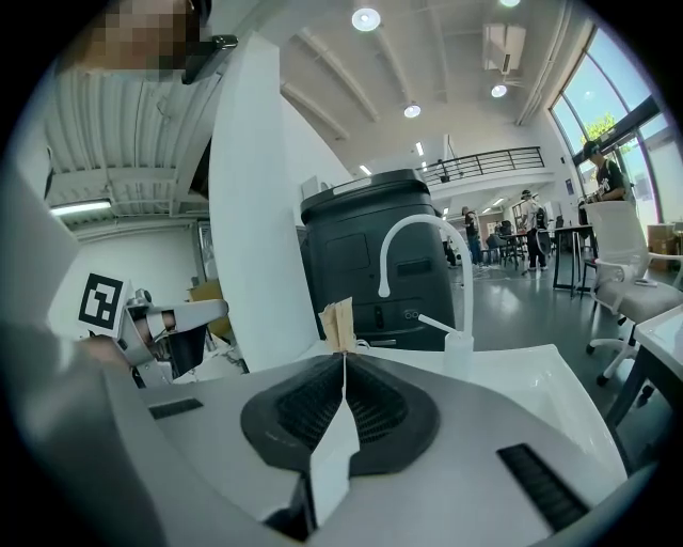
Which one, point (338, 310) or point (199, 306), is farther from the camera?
point (338, 310)

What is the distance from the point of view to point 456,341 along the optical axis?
0.26 m

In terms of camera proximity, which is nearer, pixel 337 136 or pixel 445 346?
pixel 445 346

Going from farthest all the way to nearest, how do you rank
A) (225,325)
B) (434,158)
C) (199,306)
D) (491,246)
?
(434,158) > (491,246) > (225,325) > (199,306)

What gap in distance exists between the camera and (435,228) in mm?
522

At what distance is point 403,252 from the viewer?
51.6 centimetres

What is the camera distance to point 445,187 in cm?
418.6

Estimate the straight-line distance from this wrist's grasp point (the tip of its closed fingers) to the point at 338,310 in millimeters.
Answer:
230

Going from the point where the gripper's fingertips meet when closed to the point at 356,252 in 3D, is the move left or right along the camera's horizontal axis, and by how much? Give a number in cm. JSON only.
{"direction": "right", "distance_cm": 4.7}

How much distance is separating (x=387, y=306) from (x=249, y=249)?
0.49 meters

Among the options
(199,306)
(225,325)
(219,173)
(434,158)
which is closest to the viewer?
(199,306)

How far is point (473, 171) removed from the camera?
3650mm

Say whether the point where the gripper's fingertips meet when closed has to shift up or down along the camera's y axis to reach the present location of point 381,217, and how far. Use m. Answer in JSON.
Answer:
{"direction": "up", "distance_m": 0.246}

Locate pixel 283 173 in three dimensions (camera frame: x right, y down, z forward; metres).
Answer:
(-0.242, -0.391, 0.545)

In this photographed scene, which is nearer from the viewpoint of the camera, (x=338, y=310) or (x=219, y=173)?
(x=338, y=310)

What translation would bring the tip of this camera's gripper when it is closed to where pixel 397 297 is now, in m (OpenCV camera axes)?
(0.186, 0.027, 0.434)

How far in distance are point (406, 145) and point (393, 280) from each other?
236.24 inches

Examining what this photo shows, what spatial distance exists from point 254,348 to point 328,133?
6.57 m

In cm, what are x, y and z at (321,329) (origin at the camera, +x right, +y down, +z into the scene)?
(-9.9, 22.8, 64.4)

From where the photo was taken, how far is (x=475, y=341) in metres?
1.22

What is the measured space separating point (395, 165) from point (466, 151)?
95.33 inches

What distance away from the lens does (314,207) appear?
0.55 meters

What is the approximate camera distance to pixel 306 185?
187.1cm

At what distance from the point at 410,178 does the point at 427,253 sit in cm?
24.7

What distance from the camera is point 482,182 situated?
3.58 m

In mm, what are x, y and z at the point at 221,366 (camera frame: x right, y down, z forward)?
(-520, 388, 522)

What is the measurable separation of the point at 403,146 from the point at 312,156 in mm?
4115
